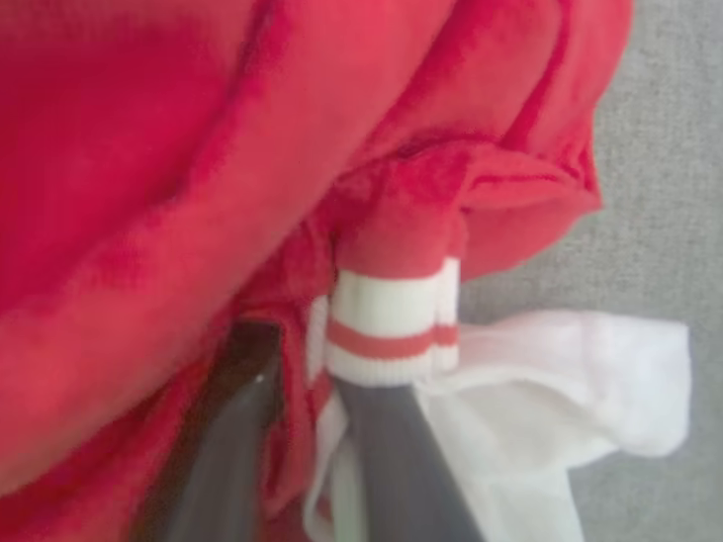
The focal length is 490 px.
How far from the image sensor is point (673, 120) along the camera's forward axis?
123mm

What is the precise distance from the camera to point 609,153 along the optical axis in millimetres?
117

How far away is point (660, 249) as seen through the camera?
0.402 ft

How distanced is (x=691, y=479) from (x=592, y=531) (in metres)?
0.032

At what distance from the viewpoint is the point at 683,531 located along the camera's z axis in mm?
123

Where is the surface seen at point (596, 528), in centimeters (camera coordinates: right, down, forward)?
(5.4, 6.0, 11.5)

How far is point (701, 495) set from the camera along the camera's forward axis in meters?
0.126

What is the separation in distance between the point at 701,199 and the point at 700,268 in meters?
0.018

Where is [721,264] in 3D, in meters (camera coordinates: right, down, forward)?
(0.093, -0.002, 0.128)

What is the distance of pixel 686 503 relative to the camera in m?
0.124

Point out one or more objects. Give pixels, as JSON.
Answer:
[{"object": "striped cuff", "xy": [393, 340]}]

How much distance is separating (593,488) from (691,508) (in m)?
0.031

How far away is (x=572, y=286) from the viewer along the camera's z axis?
0.384 feet

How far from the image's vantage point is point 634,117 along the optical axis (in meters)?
0.119
